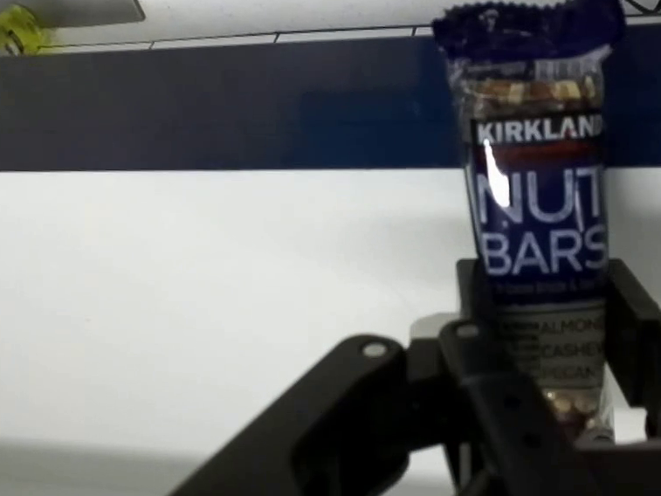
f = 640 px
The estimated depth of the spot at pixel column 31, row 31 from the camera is 1088 mm.
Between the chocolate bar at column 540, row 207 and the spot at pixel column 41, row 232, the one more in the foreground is the chocolate bar at column 540, row 207.
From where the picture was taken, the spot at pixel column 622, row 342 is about 139 mm away.
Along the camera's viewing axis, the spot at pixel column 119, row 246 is 261 mm out.
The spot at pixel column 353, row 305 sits 248 mm from the camera.
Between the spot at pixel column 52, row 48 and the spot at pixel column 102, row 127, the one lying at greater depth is the spot at pixel column 52, row 48.
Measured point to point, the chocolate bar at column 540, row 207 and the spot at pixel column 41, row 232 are 204 mm apart.
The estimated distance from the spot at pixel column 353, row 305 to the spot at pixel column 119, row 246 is 92 mm.
